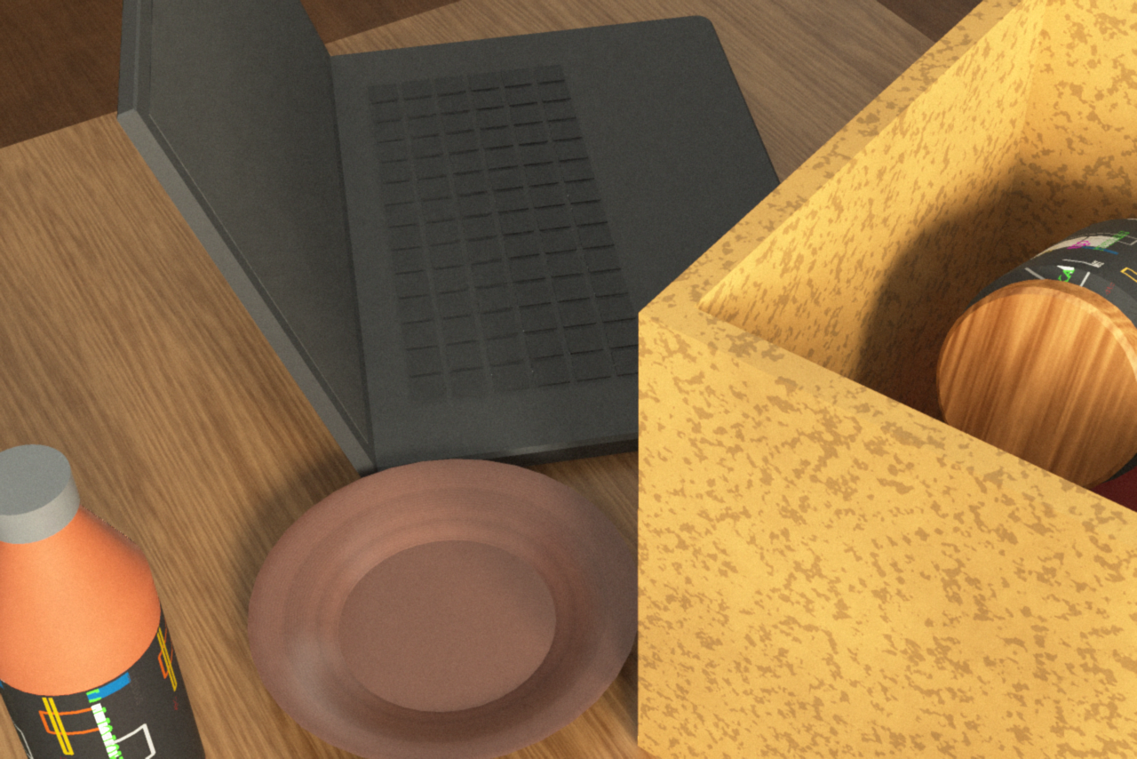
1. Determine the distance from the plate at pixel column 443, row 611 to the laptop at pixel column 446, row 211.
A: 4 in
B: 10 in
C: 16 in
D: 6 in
B: 10 in
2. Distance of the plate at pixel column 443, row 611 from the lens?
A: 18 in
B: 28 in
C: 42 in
B: 28 in
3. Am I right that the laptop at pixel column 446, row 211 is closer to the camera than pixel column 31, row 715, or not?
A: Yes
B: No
B: No
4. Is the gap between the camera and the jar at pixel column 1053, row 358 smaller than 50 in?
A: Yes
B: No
A: Yes
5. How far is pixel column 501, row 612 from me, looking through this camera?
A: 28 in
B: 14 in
A: 28 in
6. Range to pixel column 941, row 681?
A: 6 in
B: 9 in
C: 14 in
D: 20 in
D: 20 in
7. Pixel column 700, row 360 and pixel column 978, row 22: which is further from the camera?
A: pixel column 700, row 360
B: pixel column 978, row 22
B: pixel column 978, row 22
